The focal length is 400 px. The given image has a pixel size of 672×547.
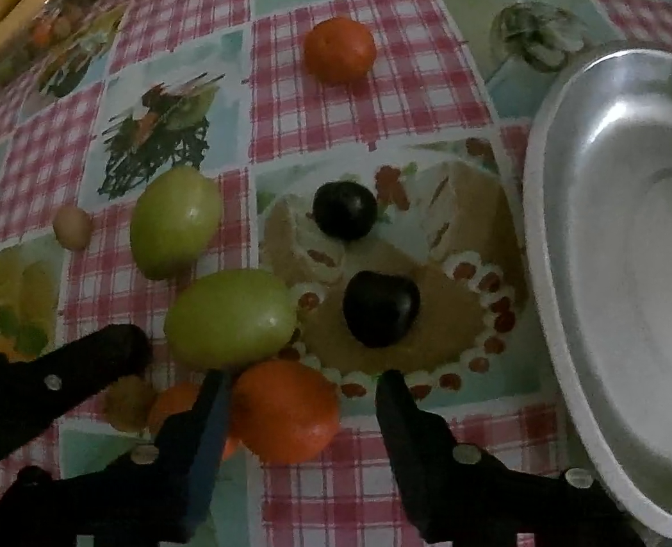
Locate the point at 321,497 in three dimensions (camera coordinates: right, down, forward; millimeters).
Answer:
(-4, 89, 138)

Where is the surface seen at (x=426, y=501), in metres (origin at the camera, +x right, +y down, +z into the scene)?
(0.019, 0.046, 0.069)

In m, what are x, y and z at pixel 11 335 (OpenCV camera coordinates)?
(-0.215, 0.041, 0.193)

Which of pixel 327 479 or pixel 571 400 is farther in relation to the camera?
pixel 327 479

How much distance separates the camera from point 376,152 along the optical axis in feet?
0.576

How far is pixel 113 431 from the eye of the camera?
0.161m

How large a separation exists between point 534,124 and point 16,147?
38.2 cm

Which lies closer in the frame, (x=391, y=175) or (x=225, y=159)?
(x=391, y=175)

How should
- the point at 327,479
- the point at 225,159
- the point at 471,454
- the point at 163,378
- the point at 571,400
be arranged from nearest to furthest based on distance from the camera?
the point at 471,454, the point at 571,400, the point at 327,479, the point at 163,378, the point at 225,159

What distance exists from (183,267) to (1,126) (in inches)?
12.68

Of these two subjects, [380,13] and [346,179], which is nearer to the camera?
[346,179]

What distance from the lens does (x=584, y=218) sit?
0.483 feet

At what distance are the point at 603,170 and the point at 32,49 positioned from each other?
53.0cm

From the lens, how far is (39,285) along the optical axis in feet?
0.651

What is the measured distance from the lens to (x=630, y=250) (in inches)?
5.54

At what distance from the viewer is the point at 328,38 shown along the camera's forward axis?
0.166m

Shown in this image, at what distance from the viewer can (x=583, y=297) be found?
0.455 ft

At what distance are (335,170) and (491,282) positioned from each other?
0.085m

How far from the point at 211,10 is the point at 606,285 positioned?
0.303 metres

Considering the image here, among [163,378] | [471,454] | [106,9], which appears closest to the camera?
[471,454]

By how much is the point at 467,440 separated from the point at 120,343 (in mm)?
152

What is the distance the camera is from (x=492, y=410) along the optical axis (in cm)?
13.7

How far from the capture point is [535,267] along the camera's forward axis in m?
0.117
